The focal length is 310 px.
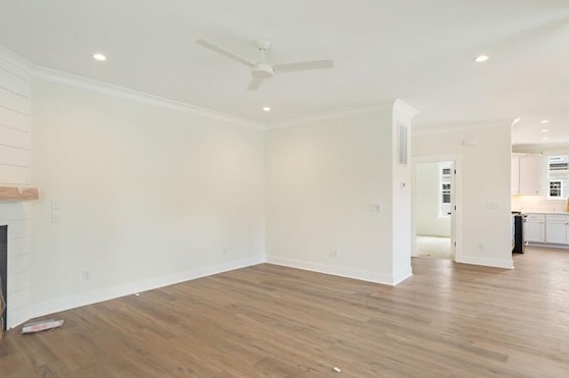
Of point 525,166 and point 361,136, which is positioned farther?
point 525,166

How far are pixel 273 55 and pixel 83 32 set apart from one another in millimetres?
1703

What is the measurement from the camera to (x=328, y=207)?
546 cm

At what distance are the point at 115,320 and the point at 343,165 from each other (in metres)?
3.89

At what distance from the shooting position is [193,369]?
2.47 metres

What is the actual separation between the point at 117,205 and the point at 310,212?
3106mm

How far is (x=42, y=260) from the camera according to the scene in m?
3.64

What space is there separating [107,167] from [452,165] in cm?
628

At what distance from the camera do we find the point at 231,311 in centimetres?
370

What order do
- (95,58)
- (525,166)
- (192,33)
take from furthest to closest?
(525,166), (95,58), (192,33)

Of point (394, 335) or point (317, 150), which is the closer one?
point (394, 335)

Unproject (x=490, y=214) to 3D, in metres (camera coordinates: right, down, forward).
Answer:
(4.01, 0.50, 5.85)

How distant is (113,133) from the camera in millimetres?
4265

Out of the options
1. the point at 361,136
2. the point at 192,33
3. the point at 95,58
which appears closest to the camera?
the point at 192,33

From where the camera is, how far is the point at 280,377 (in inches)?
92.0

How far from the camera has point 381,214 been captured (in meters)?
4.81

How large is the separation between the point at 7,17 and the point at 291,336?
3683 mm

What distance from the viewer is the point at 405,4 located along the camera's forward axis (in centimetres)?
232

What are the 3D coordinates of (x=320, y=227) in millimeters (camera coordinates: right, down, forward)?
(664, 704, 5556)

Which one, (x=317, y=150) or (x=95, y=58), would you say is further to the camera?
(x=317, y=150)

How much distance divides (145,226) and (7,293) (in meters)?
1.62

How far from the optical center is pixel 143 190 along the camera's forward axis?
4.54 meters

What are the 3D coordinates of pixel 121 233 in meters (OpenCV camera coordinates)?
(-2.21, 0.62, 4.29)
